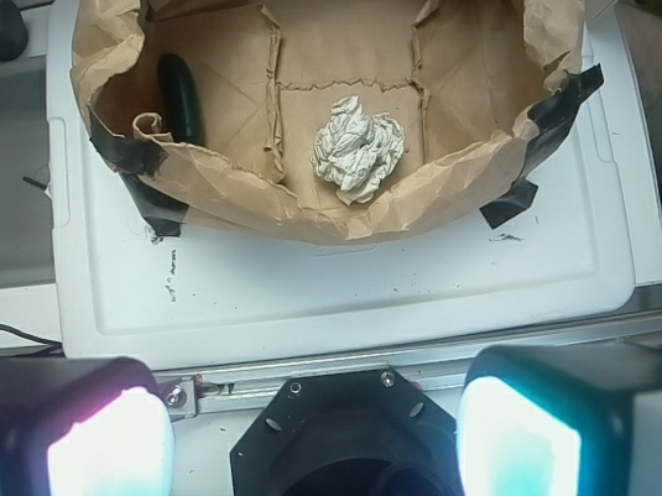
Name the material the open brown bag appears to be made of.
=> Brown paper
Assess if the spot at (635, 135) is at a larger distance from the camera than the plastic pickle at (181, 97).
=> yes
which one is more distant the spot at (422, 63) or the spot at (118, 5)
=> the spot at (422, 63)
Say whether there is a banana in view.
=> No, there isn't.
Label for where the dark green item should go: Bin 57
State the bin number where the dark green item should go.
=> The dark green item should go in bin 57.
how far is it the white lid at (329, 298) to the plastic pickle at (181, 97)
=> 16.8 cm
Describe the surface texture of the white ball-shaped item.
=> Crumpled and wrinkled
